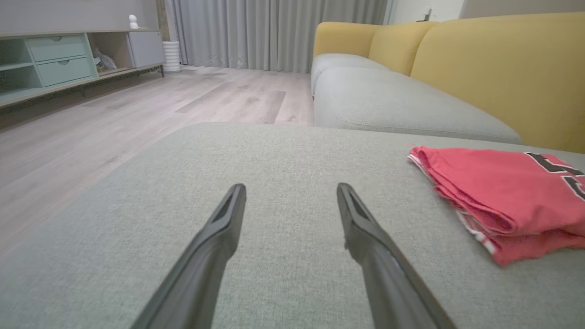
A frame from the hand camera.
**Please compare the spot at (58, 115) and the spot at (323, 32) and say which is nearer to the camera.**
the spot at (58, 115)

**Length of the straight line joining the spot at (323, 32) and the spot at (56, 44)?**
2.30 m

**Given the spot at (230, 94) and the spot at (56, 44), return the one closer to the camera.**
the spot at (56, 44)

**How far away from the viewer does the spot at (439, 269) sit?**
0.18 m

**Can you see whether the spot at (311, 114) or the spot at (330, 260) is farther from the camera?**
the spot at (311, 114)

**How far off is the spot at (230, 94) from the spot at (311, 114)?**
0.86 m

